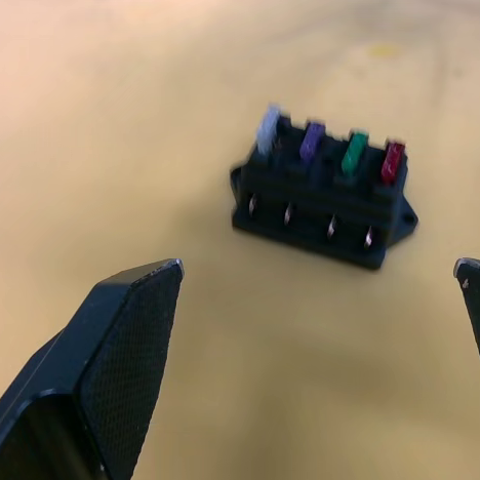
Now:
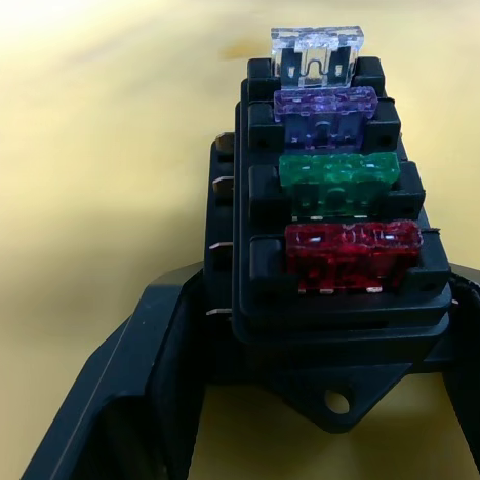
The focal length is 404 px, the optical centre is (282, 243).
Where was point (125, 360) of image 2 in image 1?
on the gripper
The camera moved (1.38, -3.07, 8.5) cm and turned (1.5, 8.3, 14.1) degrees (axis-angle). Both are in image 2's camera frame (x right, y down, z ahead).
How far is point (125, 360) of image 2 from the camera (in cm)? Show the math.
In image 1: it moves with the camera, so can't triangulate
Estimated depth ≈ 6.0 cm
